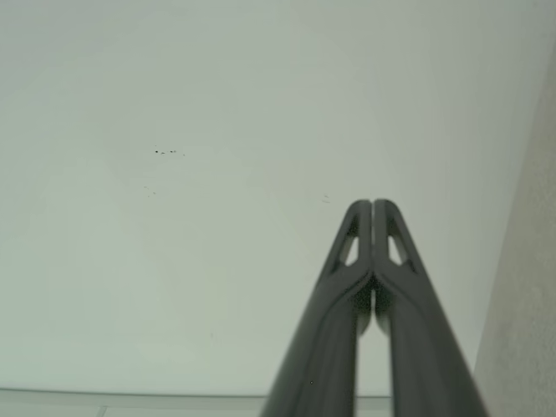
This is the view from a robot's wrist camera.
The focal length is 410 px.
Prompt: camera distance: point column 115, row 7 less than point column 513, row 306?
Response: No.

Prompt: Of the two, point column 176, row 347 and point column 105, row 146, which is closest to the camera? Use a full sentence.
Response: Out of point column 176, row 347 and point column 105, row 146, closest to the camera is point column 105, row 146.

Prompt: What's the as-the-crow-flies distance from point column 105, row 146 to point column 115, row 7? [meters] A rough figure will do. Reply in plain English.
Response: Straight-line distance, point column 105, row 146 to point column 115, row 7: 0.22 metres.

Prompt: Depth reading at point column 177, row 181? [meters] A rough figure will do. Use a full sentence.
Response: From the lens, point column 177, row 181 is about 0.73 metres away.

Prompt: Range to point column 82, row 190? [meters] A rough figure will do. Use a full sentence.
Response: The depth of point column 82, row 190 is 0.78 metres.

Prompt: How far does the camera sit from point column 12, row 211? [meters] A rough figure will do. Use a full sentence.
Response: The depth of point column 12, row 211 is 0.84 metres.

